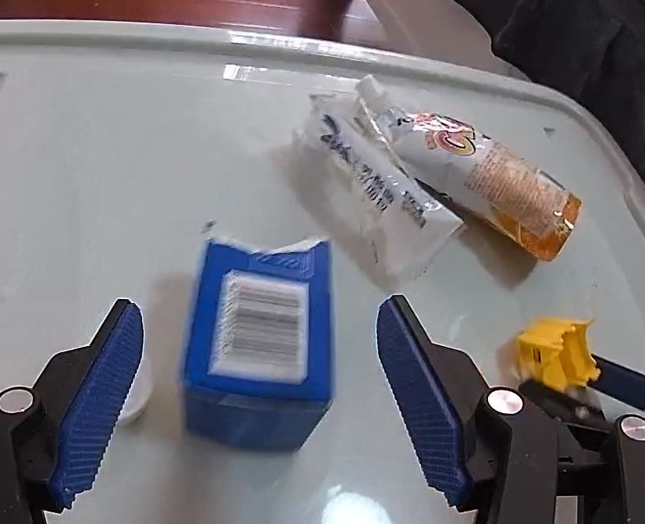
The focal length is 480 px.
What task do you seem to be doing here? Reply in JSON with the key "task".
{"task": "reaching to grasp the object between the gripper fingers"}
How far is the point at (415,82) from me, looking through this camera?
Approximately 14.3 inches.
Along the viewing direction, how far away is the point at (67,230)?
7.8 inches.
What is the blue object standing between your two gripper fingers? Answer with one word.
Box
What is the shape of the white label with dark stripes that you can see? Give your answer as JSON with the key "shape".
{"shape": "rectangular"}
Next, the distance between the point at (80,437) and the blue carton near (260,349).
Somewhere around 3.2 inches.
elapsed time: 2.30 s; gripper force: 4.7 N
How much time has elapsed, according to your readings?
2.30 s
